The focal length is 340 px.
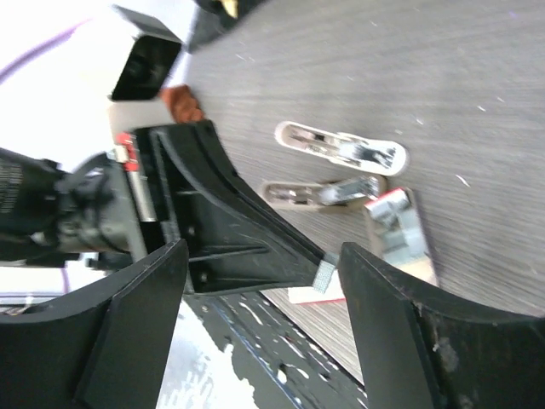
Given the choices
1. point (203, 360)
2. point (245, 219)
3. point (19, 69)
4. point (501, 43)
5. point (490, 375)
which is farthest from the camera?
point (19, 69)

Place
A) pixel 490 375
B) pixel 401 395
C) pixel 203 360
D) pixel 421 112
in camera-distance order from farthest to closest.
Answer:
pixel 203 360 > pixel 421 112 > pixel 401 395 > pixel 490 375

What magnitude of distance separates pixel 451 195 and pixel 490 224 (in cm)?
3.2

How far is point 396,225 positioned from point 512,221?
0.076 metres

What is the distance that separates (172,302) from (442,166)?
21.1 cm

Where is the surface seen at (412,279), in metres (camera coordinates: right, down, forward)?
(0.042, 0.020, 0.097)

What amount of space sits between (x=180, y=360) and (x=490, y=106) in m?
0.522

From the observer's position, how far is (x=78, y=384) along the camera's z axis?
0.068 metres

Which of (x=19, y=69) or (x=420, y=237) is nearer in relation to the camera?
(x=420, y=237)

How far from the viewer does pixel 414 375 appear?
0.252ft

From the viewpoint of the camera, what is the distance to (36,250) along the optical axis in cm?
21.8

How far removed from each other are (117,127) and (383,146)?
201mm

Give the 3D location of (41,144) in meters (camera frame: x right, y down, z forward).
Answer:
(-0.457, -0.129, 0.668)

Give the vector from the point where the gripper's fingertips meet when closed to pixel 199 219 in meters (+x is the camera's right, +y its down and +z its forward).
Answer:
(-0.037, -0.011, 0.043)

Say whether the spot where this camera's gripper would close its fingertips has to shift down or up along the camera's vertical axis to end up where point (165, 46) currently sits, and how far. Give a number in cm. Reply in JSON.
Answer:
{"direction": "up", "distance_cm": 10.7}

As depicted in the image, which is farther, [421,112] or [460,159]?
[421,112]

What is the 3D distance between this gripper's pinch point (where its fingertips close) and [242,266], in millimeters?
47

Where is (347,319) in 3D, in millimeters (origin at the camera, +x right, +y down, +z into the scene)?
(69, 96, 290)

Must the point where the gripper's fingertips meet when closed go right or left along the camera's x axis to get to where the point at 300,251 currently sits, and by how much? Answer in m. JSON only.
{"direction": "right", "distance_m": 0.020}

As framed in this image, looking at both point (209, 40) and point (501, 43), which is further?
point (209, 40)

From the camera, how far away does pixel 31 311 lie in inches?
2.83

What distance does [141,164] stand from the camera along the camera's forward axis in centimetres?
17.4

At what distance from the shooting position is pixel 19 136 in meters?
0.645

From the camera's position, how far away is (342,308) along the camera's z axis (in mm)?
295

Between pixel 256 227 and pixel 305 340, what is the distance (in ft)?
0.628

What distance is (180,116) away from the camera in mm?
610

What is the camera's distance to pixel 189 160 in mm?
182
